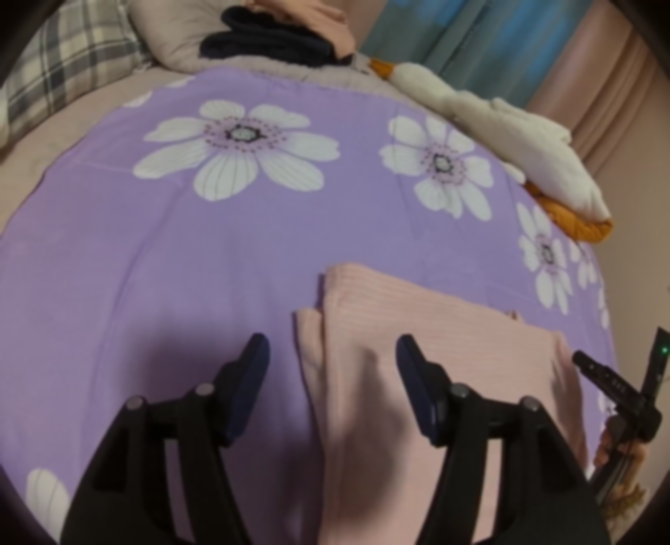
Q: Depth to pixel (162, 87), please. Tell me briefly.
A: 26.1 cm or so.
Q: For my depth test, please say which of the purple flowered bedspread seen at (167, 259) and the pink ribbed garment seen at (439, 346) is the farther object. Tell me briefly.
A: Farther: the pink ribbed garment
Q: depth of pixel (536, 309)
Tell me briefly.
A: It's 31.2 cm away.
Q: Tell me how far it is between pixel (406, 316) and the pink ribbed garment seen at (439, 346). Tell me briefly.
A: I'd say 3.8 cm.
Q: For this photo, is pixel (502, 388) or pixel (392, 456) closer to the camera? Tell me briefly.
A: The closer one is pixel (392, 456).
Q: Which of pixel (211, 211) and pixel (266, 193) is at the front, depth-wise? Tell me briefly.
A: It's pixel (211, 211).
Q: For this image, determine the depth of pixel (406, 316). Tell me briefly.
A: 19.7 cm, roughly.
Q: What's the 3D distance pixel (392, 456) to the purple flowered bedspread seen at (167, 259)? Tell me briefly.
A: They're about 19.1 cm apart.
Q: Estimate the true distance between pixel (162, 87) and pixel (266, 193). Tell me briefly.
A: That's roughly 31.8 cm.
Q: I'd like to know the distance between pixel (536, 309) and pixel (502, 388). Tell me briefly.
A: It's about 20.7 cm.
